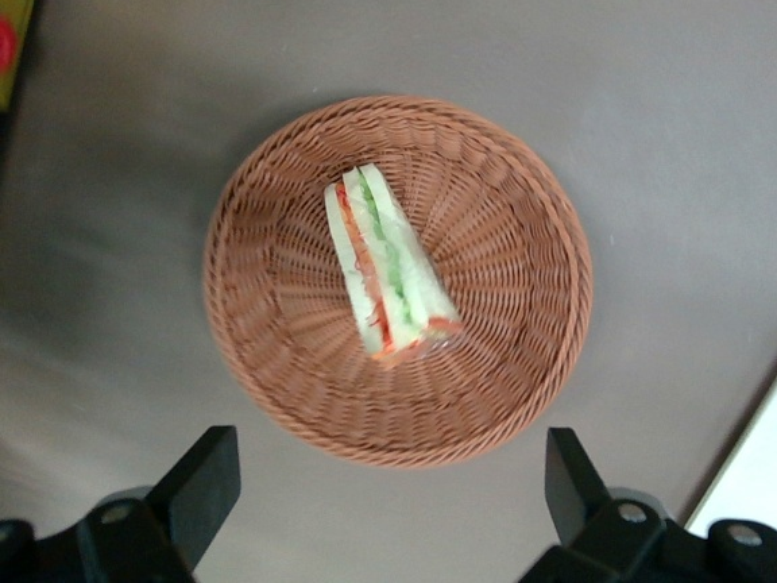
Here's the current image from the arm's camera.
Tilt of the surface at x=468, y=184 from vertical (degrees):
78
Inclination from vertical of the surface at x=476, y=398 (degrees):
33
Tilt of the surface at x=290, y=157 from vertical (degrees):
28
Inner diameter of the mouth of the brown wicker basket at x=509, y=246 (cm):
27.4
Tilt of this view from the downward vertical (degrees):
20
